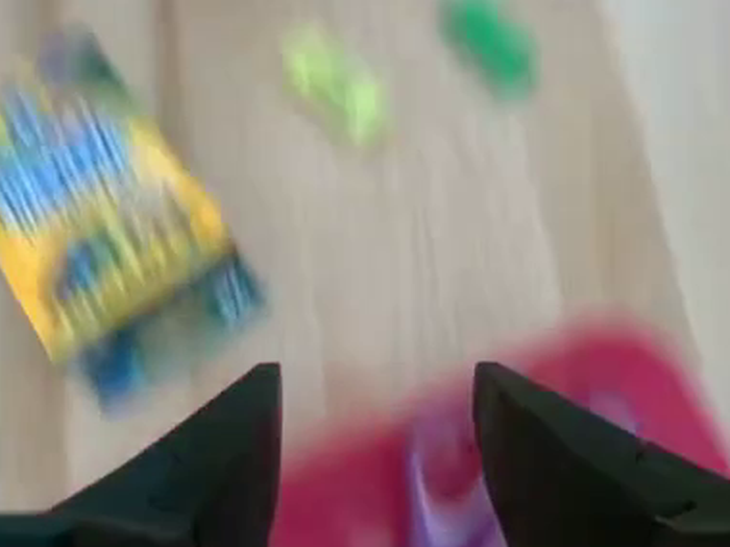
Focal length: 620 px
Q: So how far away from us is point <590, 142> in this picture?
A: 26.3 centimeters
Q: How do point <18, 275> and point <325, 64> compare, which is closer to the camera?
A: point <18, 275>
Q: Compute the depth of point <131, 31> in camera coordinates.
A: 25.6 centimeters
